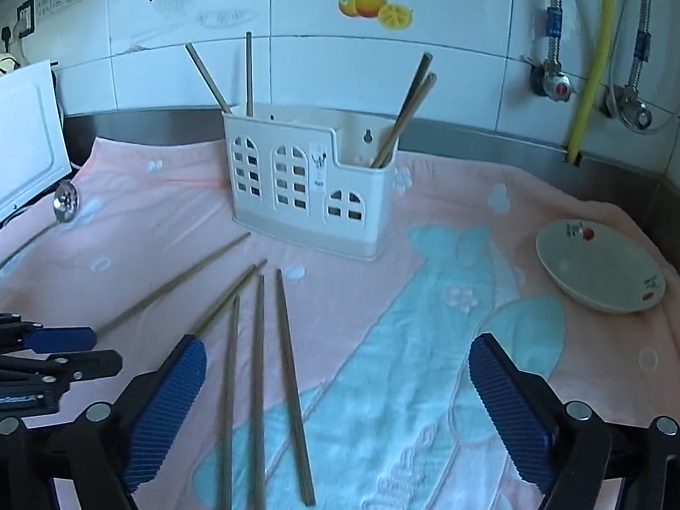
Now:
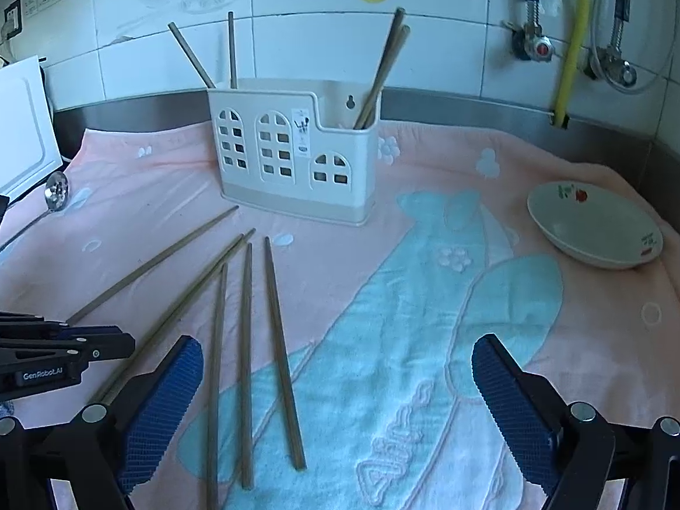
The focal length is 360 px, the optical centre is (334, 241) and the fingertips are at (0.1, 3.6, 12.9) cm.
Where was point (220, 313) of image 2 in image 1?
[232, 347]
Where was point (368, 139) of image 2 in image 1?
[385, 178]
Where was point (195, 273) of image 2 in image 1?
[206, 304]
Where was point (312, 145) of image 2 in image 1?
[328, 180]
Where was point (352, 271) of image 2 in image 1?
[362, 310]
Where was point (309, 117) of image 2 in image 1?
[327, 153]
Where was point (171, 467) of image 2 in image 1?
[185, 497]
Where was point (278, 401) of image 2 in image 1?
[289, 439]
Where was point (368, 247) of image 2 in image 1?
[379, 285]
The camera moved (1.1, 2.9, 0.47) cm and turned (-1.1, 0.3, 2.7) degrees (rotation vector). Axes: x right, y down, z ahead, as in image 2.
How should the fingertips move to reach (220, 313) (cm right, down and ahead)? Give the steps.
In image 1: (232, 347)
Lens distortion: too large to triangulate
Estimated depth ≈ 28.1 cm
Right of the camera ≈ -9.4 cm
Down from the camera ≈ 5.9 cm
Offset = (right, down, depth) - fingertips = (-9.4, 5.9, 28.1) - (0.1, 3.6, 12.9) = (-9.5, 2.3, 15.2) cm
Between the fingers? no
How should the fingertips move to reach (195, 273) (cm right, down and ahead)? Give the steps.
In image 1: (206, 304)
Lens distortion: too large to triangulate
Estimated depth ≈ 32.2 cm
Right of the camera ≈ -13.3 cm
Down from the camera ≈ 3.0 cm
Offset = (right, down, depth) - fingertips = (-13.3, 3.0, 32.2) - (0.1, 3.6, 12.9) = (-13.4, -0.6, 19.3) cm
Between the fingers? no
